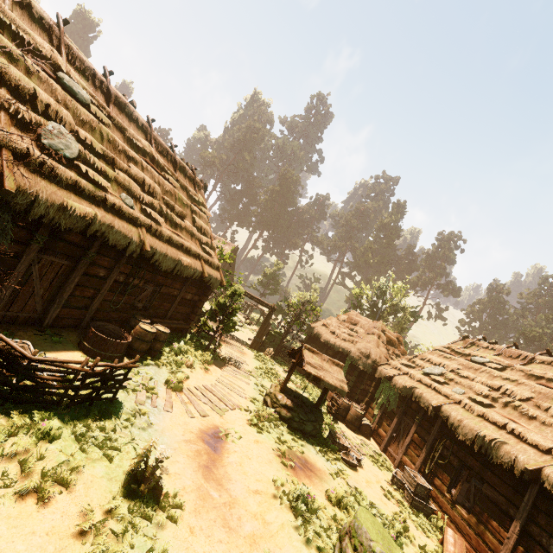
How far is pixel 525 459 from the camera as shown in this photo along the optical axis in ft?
26.0

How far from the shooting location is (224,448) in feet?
23.7

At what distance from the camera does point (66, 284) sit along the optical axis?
26.2 feet

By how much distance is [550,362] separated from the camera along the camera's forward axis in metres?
12.5

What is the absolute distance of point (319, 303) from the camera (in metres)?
72.2

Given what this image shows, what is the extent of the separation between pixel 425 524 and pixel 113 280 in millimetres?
12864

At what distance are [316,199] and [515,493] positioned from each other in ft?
220

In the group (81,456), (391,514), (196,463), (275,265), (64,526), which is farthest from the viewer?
(275,265)

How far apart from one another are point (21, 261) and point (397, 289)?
3474cm

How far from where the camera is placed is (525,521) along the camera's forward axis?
7473mm

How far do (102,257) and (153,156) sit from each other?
210 inches

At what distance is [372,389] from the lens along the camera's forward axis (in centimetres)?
1709

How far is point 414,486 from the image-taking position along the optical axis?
9.96m

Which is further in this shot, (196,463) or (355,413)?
(355,413)

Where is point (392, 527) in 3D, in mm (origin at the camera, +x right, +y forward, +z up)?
(3149, 7492, -6802)

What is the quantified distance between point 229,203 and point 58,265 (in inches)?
2397

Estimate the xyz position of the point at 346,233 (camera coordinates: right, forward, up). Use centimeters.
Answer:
(1704, 6775, 1048)

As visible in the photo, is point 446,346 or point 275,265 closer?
point 446,346

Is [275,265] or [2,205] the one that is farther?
[275,265]

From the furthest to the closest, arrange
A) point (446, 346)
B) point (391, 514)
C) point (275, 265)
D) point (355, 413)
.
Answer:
1. point (275, 265)
2. point (446, 346)
3. point (355, 413)
4. point (391, 514)

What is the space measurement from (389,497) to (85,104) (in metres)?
15.9

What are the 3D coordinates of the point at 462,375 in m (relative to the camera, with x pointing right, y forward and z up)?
(9.04, 13.43, -4.81)

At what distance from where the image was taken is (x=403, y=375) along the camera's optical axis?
1541 centimetres
